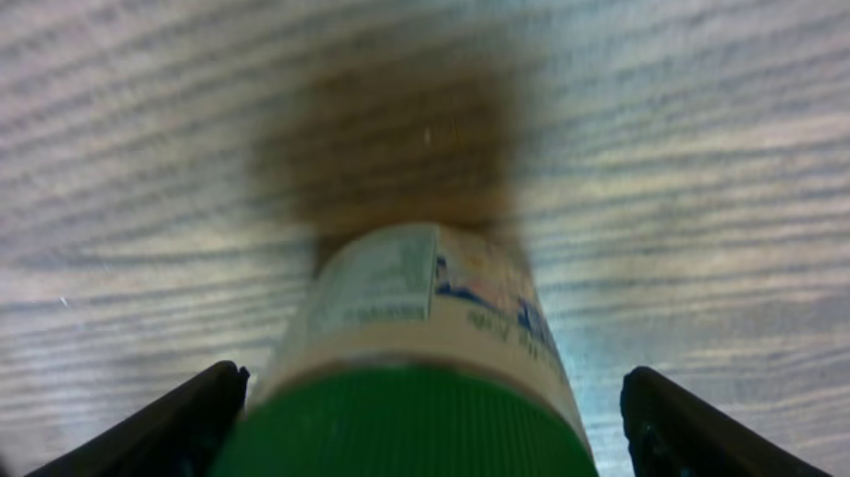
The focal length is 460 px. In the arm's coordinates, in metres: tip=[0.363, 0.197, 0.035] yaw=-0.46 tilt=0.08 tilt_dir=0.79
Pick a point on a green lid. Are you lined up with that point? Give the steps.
Green lid: pixel (417, 420)
Spot straight below the gripper: (443, 291)
Gap right in the image ≈ -0.004 m
Gap up in the image ≈ 0.016 m, ignoring height (the point only appears below the landing spot because of the viewpoint)
Image right, in the arm's axes = (cos(yaw), sin(yaw)) = (cos(-0.46), sin(-0.46)) = (0.896, -0.444)
Image up, in the arm's axes = (-sin(yaw), cos(yaw)) = (0.444, 0.896)
Move = gap right × image right + gap up × image up = -0.004 × (0.896, -0.444) + 0.016 × (0.444, 0.896) = (0.004, 0.016) m
New position = tip + move = (0.363, 0.197) + (0.004, 0.016) = (0.367, 0.213) m
Distance to move = √(0.004² + 0.016²) = 0.016 m
Lined up (within 0.02 m)? 0.016 < 0.02, so yes
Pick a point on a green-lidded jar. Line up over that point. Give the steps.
Green-lidded jar: pixel (414, 387)
Spot straight below the gripper: (443, 291)
Gap right in the image ≈ -0.005 m
Gap up in the image ≈ 0.017 m, ignoring height (the point only appears below the landing spot because of the viewpoint)
Image right, in the arm's axes = (cos(yaw), sin(yaw)) = (cos(-0.46), sin(-0.46)) = (0.896, -0.444)
Image up, in the arm's axes = (-sin(yaw), cos(yaw)) = (0.444, 0.896)
Move = gap right × image right + gap up × image up = -0.005 × (0.896, -0.444) + 0.017 × (0.444, 0.896) = (0.003, 0.017) m
New position = tip + move = (0.363, 0.197) + (0.003, 0.017) = (0.366, 0.214) m
Distance to move = √(0.003² + 0.017²) = 0.017 m
Lined up before the move (within 0.02 m)? 0.017 < 0.02, so yes
